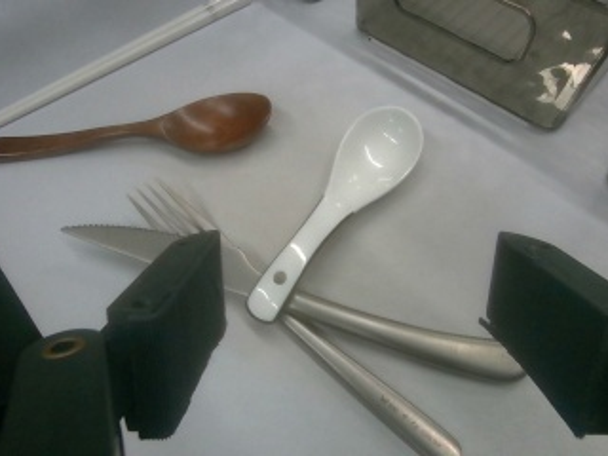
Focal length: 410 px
<question>What's the depth to the white ceramic spoon located at (344, 190)?
Options: 0.062 m | 0.093 m | 0.140 m | 0.211 m</question>
<answer>0.211 m</answer>
<question>Quick check: how far is the wooden spoon located at (173, 130) from the serrated knife located at (107, 236)?
Options: 0.128 m | 0.072 m</question>
<answer>0.072 m</answer>
<question>Along the viewing direction, how far away is the spot at pixel (586, 73)?
Options: 0.107 m | 0.194 m</question>
<answer>0.194 m</answer>
<question>Please compute the straight-line distance between the spot at pixel (114, 122) and the metal fork located at (168, 208).
Options: 0.081 m | 0.162 m</question>
<answer>0.081 m</answer>
<question>Find the distance between the wooden spoon located at (173, 130) and the camera.
Options: 0.419 m | 0.241 m | 0.730 m | 1.269 m</question>
<answer>0.241 m</answer>
<question>Estimate the camera's range to the serrated knife located at (107, 236).
Options: 0.023 m | 0.100 m | 0.210 m | 0.048 m</question>
<answer>0.210 m</answer>
